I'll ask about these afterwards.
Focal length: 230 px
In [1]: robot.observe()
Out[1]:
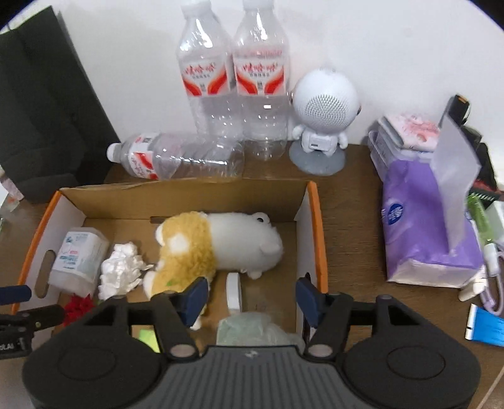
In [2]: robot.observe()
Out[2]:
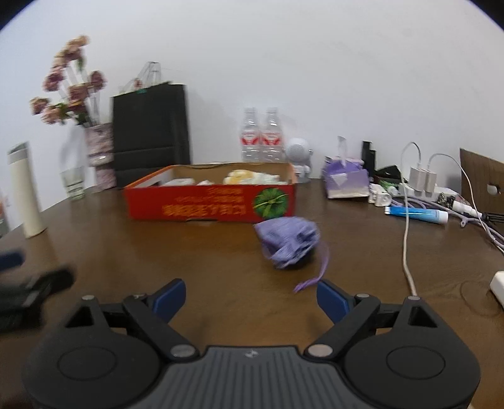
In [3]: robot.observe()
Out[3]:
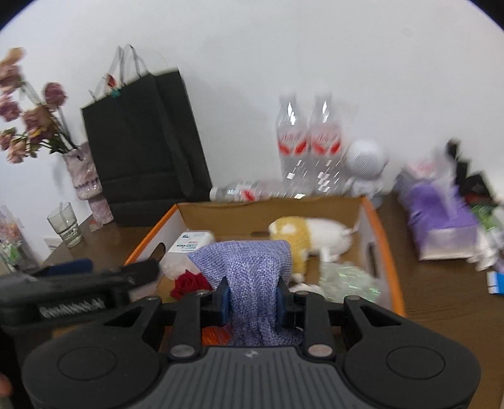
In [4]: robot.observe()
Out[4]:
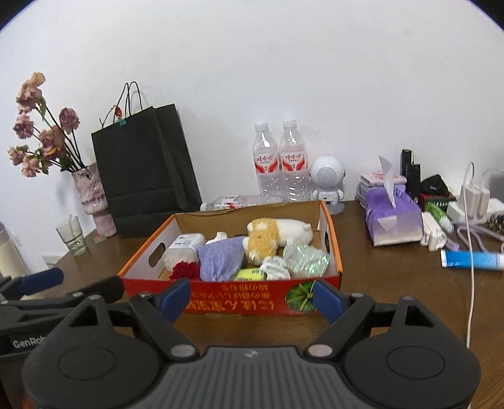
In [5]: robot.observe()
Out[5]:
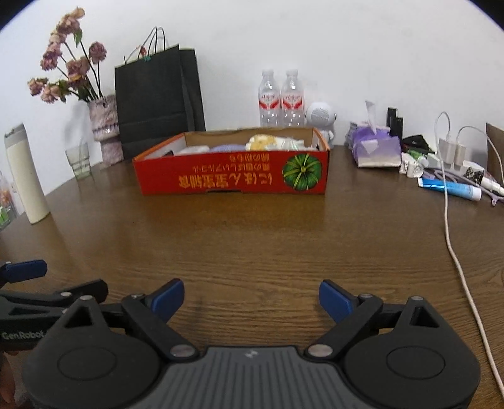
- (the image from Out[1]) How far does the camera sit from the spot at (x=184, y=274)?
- 18.8 centimetres.
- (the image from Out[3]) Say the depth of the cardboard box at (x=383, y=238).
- 24.5 centimetres.
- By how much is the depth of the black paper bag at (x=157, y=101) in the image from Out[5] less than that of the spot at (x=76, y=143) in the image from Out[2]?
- 23.0 centimetres.
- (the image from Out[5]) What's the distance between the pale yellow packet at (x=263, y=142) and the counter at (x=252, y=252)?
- 28.3 centimetres.
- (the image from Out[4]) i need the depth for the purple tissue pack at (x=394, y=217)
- 34.6 centimetres.
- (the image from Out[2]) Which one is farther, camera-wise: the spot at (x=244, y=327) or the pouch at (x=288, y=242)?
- The pouch at (x=288, y=242).
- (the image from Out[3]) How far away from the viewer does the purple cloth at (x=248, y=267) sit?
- 13.1 centimetres.
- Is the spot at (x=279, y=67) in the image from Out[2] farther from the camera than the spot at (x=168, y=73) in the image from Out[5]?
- Yes.
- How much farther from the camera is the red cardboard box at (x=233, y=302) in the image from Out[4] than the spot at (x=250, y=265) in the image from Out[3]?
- 16.4 centimetres.
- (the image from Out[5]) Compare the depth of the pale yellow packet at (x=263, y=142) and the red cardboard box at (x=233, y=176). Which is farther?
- The pale yellow packet.
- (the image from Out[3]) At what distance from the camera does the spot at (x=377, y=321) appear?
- 7.4 centimetres.
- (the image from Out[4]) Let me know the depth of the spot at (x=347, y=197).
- 58.7 centimetres.
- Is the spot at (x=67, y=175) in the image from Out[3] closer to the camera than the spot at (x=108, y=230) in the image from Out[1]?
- No.
